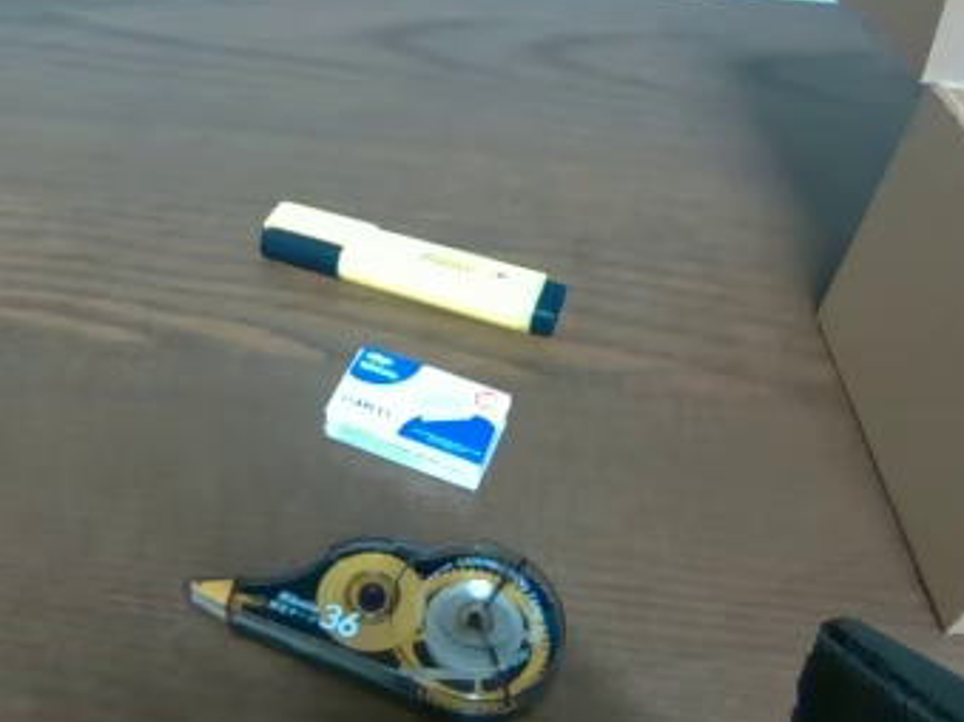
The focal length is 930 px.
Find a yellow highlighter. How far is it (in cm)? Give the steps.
Location: (314, 240)
Edge pixels: (266, 226), (559, 310)
Apparent size = √((559 - 266)² + (310 - 226)²) = 305 px
Physical size ≈ 11.4 cm
Distance from the camera = focal length · physical size / apparent size = 930 · 11.4 / 305 = 34.8 cm
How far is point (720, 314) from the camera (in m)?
0.352
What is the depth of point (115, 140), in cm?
42.1
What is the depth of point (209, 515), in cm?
27.5
